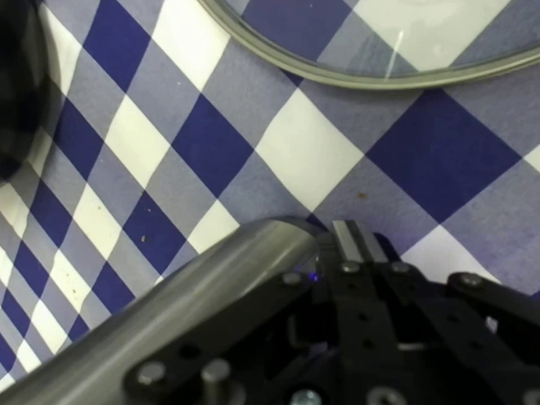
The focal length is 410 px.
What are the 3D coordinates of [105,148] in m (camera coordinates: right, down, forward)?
(-0.114, -0.037, 0.287)

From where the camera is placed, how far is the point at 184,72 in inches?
9.19

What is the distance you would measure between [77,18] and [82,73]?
34 millimetres

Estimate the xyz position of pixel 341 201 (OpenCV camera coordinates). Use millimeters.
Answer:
(36, -1, 206)

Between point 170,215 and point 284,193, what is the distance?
0.295 ft

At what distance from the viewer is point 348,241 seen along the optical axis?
0.497 feet

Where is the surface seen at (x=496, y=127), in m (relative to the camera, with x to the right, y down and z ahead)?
(0.089, -0.029, 0.162)

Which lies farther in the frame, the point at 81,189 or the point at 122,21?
the point at 81,189

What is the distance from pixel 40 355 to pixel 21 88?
11.73 inches

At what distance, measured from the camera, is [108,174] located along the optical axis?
293 millimetres

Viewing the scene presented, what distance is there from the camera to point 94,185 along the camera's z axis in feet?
1.00

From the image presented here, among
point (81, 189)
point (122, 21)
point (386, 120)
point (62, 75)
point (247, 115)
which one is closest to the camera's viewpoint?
point (386, 120)

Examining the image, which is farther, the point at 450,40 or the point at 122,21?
the point at 122,21

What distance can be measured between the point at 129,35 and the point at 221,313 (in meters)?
0.20

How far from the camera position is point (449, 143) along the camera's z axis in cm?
17.2

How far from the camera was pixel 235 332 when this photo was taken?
3.79 inches

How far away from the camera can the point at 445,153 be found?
0.17 meters

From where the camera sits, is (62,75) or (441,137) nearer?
(441,137)

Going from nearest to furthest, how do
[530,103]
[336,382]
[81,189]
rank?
1. [336,382]
2. [530,103]
3. [81,189]

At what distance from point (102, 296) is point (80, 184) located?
9.6 centimetres

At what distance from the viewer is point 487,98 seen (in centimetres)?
16.0

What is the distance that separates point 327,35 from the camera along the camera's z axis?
185 millimetres

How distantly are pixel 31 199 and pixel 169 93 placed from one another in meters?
0.19
